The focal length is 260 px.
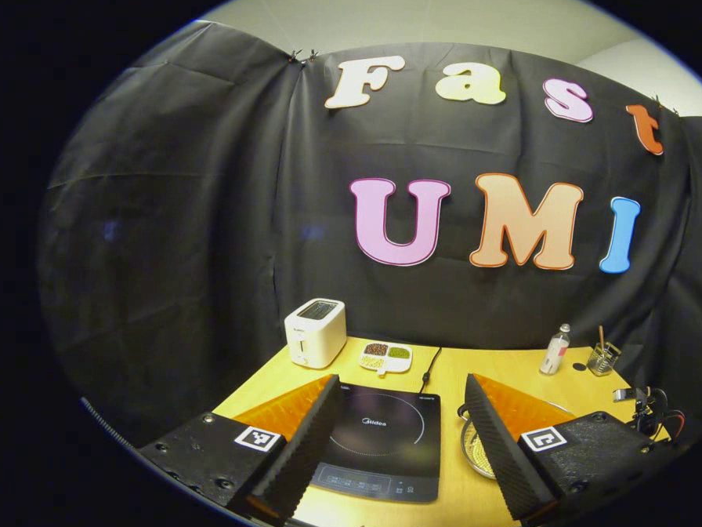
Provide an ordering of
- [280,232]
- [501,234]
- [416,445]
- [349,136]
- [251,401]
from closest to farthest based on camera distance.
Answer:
[416,445] → [251,401] → [501,234] → [349,136] → [280,232]

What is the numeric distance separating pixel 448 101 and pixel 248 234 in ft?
2.556

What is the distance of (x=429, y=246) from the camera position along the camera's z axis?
0.671 meters

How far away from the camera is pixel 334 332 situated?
0.677 meters

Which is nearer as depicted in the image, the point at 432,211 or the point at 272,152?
the point at 432,211

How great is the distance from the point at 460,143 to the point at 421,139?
0.363ft

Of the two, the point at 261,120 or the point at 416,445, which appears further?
the point at 261,120

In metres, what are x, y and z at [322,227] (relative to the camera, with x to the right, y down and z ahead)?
(-0.093, -0.129, 0.779)

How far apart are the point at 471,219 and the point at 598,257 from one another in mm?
449

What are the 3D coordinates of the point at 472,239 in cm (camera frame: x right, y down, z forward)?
(32.9, -7.6, 61.9)

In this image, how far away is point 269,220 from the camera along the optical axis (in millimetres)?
832

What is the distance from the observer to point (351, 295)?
0.801 meters

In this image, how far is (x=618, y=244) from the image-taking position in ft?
1.403

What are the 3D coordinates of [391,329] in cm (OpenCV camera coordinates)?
(12.6, 24.7, 78.6)

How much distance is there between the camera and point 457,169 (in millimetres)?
593

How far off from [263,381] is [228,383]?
0.996 ft

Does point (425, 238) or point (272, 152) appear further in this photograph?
point (272, 152)

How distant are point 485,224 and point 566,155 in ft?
1.201

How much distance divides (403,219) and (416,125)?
329 mm

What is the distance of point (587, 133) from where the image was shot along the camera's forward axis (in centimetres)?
38.7

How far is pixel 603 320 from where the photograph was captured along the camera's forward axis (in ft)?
1.611

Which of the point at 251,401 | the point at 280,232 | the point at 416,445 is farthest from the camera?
the point at 280,232

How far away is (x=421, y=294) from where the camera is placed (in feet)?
2.347
